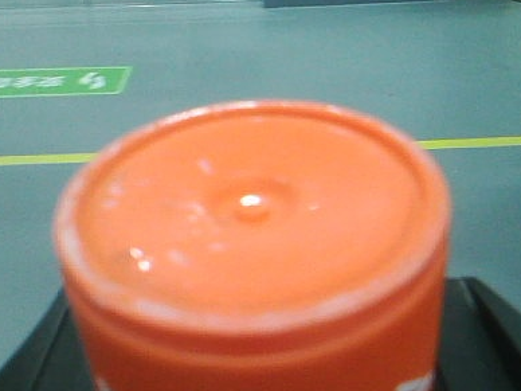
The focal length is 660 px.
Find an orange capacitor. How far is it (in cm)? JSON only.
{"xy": [251, 249], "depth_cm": 7.6}
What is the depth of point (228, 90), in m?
2.521
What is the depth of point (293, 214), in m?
0.080
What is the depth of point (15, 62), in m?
2.825
